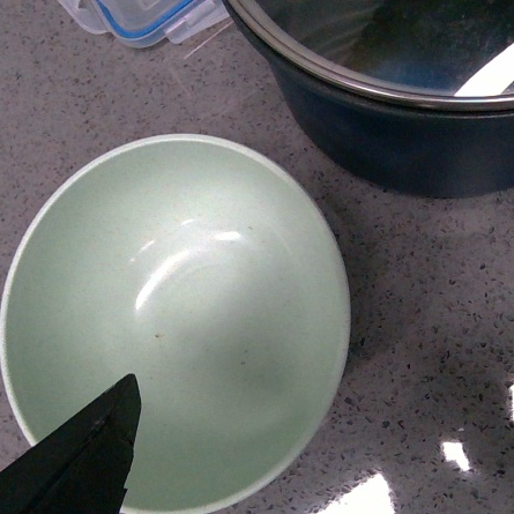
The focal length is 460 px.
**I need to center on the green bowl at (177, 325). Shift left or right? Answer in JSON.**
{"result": "left"}

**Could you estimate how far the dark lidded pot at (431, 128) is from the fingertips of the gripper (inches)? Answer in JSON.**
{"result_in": 3.1}

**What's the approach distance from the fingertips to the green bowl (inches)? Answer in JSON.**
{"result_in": 3.8}

